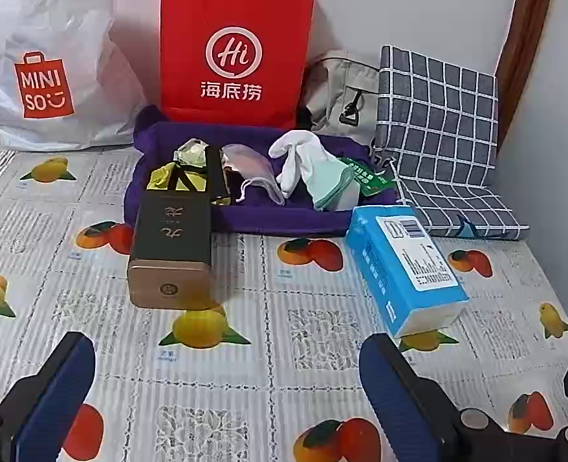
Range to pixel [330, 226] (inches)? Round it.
20 inches.
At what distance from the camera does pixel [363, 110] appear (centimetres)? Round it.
65 centimetres.
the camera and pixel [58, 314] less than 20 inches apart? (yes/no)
Yes.
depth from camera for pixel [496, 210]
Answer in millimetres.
616 millimetres.
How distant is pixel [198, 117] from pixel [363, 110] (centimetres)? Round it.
28 centimetres.
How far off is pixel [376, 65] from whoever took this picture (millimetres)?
617 millimetres.
